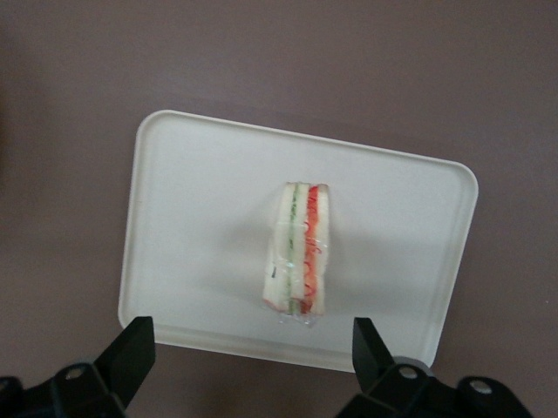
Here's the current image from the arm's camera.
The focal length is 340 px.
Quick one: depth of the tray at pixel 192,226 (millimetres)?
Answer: 381
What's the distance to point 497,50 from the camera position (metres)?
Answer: 0.358
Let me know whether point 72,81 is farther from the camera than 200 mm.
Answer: Yes.
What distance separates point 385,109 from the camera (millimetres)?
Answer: 365
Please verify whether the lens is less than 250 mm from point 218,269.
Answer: No.
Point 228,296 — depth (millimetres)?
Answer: 394
